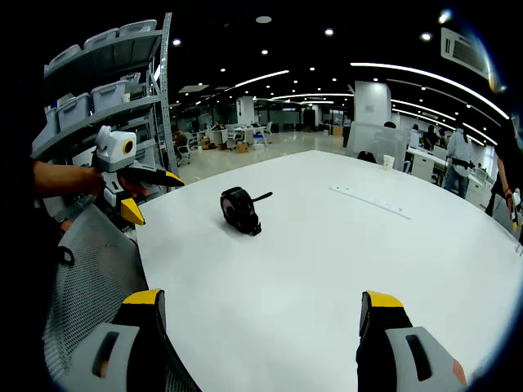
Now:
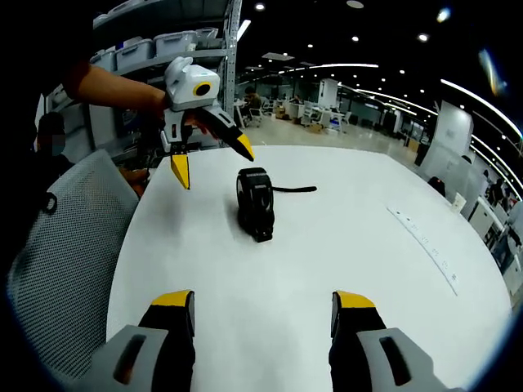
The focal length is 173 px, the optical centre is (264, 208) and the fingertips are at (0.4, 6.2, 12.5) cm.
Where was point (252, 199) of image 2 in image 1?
[241, 208]
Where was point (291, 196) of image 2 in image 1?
[257, 203]
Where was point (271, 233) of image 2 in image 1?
[260, 226]
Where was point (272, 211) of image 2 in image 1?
[254, 212]
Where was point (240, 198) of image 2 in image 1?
[228, 211]
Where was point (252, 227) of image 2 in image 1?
[246, 226]
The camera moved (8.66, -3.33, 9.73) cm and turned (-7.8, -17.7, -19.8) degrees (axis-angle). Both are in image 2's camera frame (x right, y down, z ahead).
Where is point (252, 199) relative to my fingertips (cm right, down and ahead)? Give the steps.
In image 1: (241, 208)
Lens distortion: small
With the camera's turn undone = (241, 208) rotated by (7.8, 17.7, 19.8) degrees = (299, 186)
Parallax in x = 299 - 252 = 47 px
Pixels from centre = 299 - 264 = 35 px
Depth = (focal length * move right - pixels from centre * move ahead) / parallax = (173 * 8.66 - 35 * 9.73) / 47 = (1498.18 - 340.55) / 47 = 1157.63 / 47 = 24.6 cm
Right of the camera = (x - centre x) * depth / focal length = (252 - 264) * 24.6 / 173 = -1.7 cm
Down from the camera = (y - centre y) * depth / focal length = (199 - 208) * 24.6 / 173 = -1.3 cm
From the fingertips = (right, down, depth) - fingertips = (-1.7, -1.3, 24.6) - (0.4, 6.2, 12.5) = (-2.1, -7.5, 12.1) cm
Between the fingers? no
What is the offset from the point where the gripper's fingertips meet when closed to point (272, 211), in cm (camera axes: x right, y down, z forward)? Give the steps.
In image 1: (254, 212)
Lens distortion: small
With the camera's turn undone = (254, 212) rotated by (7.8, 17.7, 19.8) degrees = (311, 194)
Parallax in x = 311 - 272 = 39 px
Pixels from centre = 311 - 264 = 47 px
Depth = (focal length * move right - pixels from centre * move ahead) / parallax = (173 * 8.66 - 47 * 9.73) / 39 = (1498.18 - 457.31) / 39 = 1040.87 / 39 = 26.7 cm
Right of the camera = (x - centre x) * depth / focal length = (272 - 264) * 26.7 / 173 = 1.2 cm
Down from the camera = (y - centre y) * depth / focal length = (211 - 208) * 26.7 / 173 = 0.5 cm
From the fingertips = (right, down, depth) - fingertips = (1.2, 0.5, 26.7) - (0.4, 6.2, 12.5) = (0.8, -5.7, 14.2) cm
Between the fingers? no
